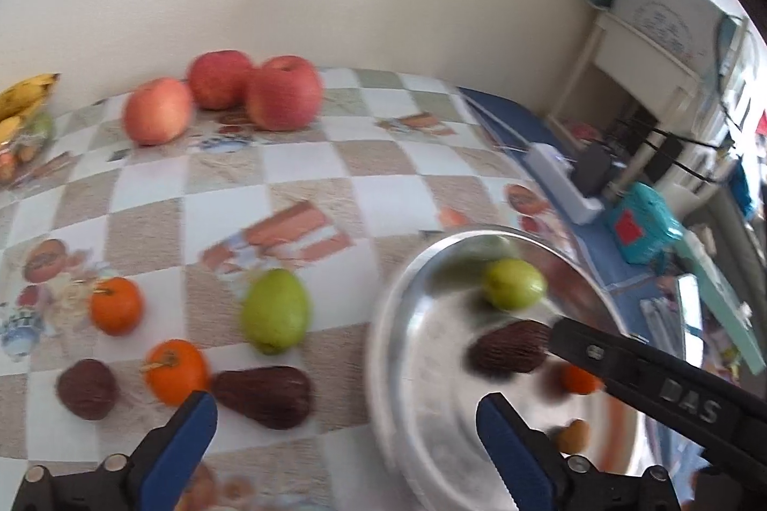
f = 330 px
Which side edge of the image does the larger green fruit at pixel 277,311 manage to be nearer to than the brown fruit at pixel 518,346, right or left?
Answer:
left
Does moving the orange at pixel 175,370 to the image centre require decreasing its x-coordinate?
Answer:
no
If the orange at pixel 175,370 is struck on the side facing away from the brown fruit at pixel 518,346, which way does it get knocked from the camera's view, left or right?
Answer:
right
